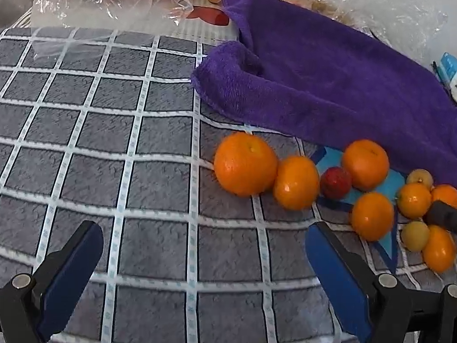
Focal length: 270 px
Q1. Estimate how far from the lens the largest orange @ (244, 162) is. Use a full sentence.
A1. The camera is separated from the largest orange @ (244, 162) by 16 cm.

Q2. How far is the purple towel @ (301, 74) from me, looking through this camera? Use a full sentence.
A2. The depth of the purple towel @ (301, 74) is 26 cm.

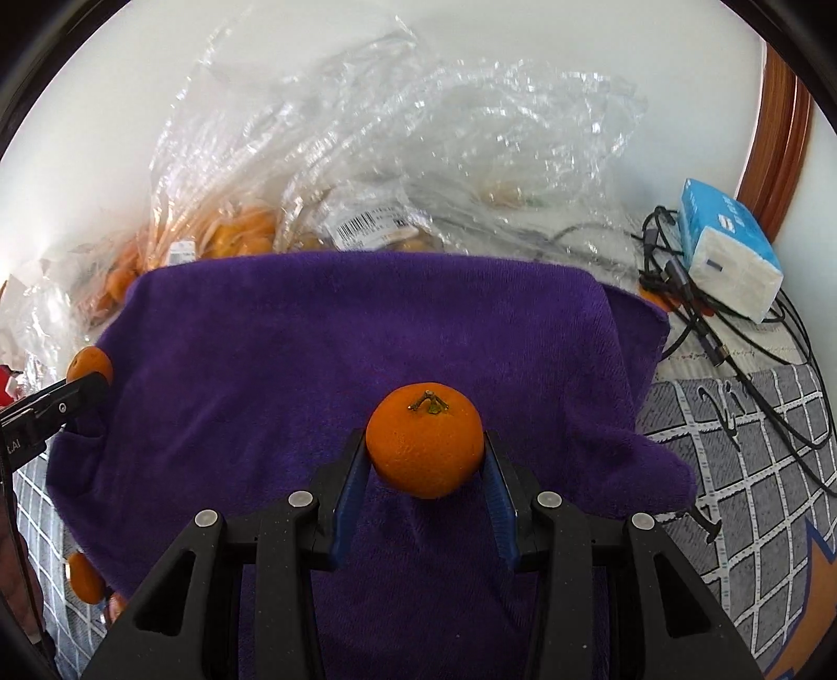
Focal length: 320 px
Q3. Estimate how far from the lens the orange @ (425, 447) is. Use a full sentence.
A3. The camera is separated from the orange @ (425, 447) by 9 cm.

